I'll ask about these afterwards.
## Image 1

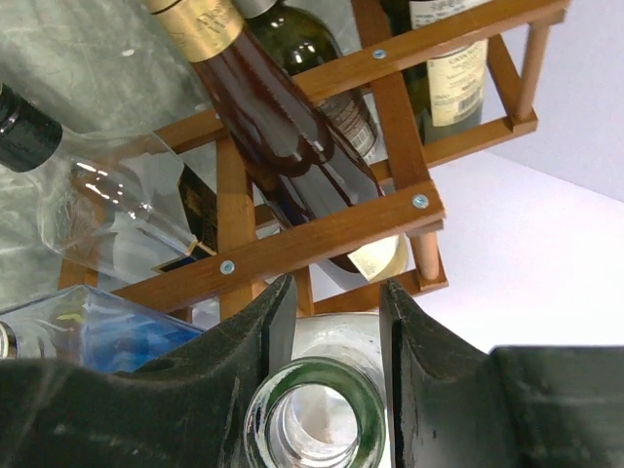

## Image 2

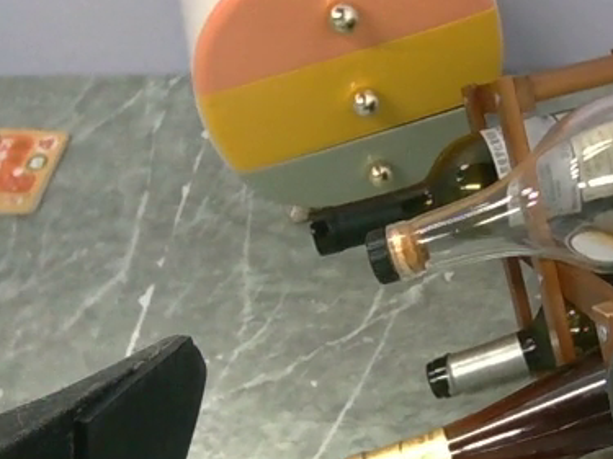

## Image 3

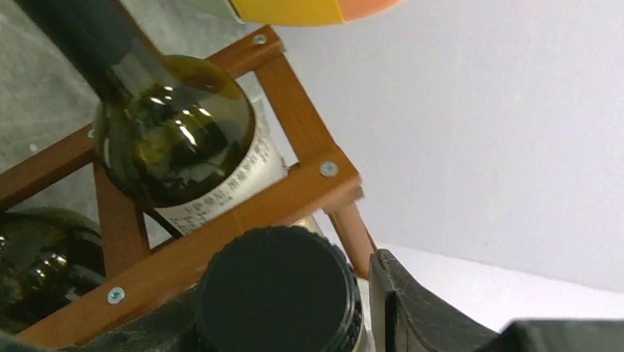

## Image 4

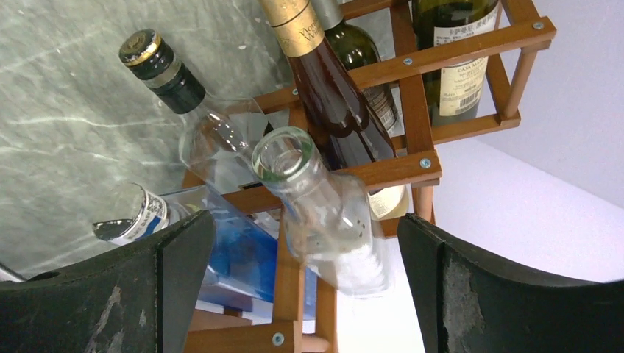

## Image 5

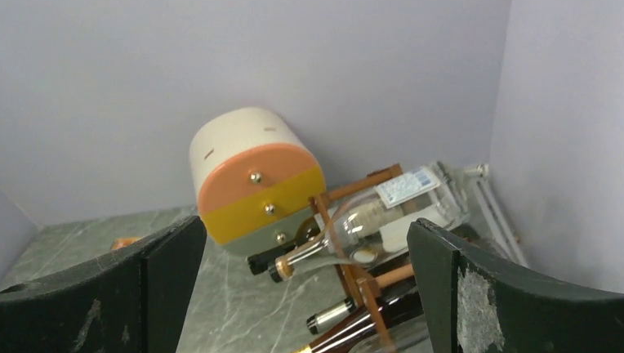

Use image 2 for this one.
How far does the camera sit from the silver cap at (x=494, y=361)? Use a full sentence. The distance from the camera to the silver cap at (x=494, y=361) is 0.466 m.
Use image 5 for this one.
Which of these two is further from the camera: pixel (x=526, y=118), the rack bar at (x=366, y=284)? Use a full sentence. Of pixel (x=526, y=118) and the rack bar at (x=366, y=284), the more distant from the viewpoint is pixel (x=526, y=118).
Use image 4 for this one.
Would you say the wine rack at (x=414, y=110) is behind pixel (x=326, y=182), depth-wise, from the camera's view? Yes.
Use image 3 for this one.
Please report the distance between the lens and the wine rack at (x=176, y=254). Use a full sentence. The picture puts the wine rack at (x=176, y=254) at a depth of 0.194 m.
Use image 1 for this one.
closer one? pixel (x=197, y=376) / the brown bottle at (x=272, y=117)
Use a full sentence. For pixel (x=197, y=376) versus the brown bottle at (x=272, y=117), closer to the camera is pixel (x=197, y=376).
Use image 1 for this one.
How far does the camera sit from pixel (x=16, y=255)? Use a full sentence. From where the picture was taken, pixel (x=16, y=255) is about 0.299 m away.
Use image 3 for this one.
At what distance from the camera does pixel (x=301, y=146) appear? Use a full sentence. Pixel (x=301, y=146) sits 0.218 m from the camera.
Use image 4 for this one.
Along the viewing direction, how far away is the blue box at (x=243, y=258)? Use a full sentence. The depth of the blue box at (x=243, y=258) is 0.237 m.
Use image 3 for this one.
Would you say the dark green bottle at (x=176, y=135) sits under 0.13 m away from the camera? No.
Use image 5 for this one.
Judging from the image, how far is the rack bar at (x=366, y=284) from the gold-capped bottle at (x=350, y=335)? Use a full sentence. From the rack bar at (x=366, y=284) to the gold-capped bottle at (x=350, y=335) it is 0.091 m.
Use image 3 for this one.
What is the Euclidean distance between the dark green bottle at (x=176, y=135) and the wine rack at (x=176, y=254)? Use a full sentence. In the real scene, the dark green bottle at (x=176, y=135) and the wine rack at (x=176, y=254) are separated by 0.051 m, point to point.
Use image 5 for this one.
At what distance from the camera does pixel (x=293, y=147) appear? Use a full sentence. Pixel (x=293, y=147) appears at a camera distance of 0.597 m.
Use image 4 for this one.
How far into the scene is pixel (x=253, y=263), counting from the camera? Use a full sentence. From the look of it, pixel (x=253, y=263) is 0.249 m from the camera.
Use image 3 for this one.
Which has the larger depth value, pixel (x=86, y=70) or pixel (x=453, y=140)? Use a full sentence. Looking at pixel (x=86, y=70) and pixel (x=453, y=140), the one further back is pixel (x=453, y=140).
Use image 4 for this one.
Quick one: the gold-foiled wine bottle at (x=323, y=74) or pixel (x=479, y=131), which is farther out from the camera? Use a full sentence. Of pixel (x=479, y=131) and the gold-foiled wine bottle at (x=323, y=74), the one sitting further away is pixel (x=479, y=131).
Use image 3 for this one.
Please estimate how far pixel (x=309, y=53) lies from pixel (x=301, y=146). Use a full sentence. The distance separating pixel (x=309, y=53) and pixel (x=301, y=146) is roughly 0.311 m.
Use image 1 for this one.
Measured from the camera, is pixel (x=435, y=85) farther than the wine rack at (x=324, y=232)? Yes.
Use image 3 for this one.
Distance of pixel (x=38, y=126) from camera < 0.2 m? No.
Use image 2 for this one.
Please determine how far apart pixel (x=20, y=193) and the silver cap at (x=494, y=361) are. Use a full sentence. The Euclidean distance from pixel (x=20, y=193) to the silver cap at (x=494, y=361) measures 0.506 m.
